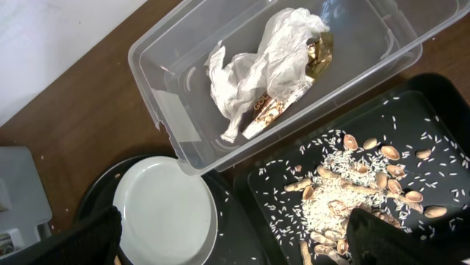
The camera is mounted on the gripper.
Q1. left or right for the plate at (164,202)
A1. Left.

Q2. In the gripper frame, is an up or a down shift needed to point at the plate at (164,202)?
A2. Down.

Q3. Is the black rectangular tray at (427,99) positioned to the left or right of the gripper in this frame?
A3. Right.

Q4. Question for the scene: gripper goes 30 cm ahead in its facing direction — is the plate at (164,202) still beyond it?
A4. No.

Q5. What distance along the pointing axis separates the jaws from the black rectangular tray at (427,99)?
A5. 20.5 cm.

